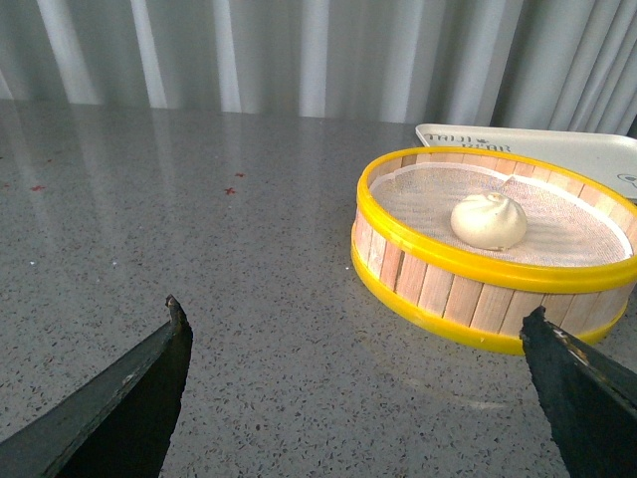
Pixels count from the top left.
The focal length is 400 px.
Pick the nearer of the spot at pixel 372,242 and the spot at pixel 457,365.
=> spot at pixel 457,365
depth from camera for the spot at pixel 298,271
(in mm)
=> 329
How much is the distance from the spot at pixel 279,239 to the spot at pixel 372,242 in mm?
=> 108
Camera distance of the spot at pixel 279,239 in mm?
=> 370
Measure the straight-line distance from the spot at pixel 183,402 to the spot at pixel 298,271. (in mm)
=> 141
